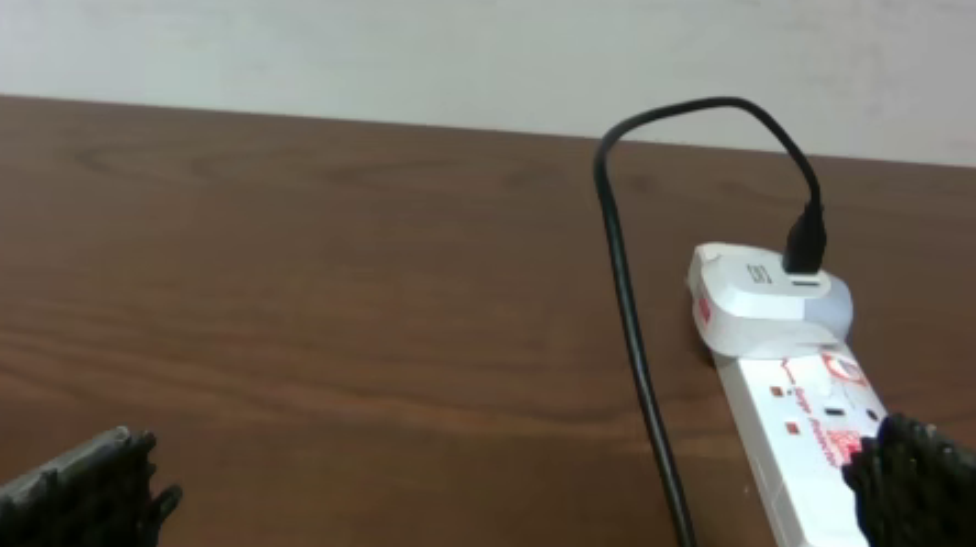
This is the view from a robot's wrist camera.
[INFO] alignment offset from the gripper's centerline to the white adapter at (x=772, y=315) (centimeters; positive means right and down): 12.9, 10.0
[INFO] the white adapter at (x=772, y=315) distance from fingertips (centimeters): 26.8
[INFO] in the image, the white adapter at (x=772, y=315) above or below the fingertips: above
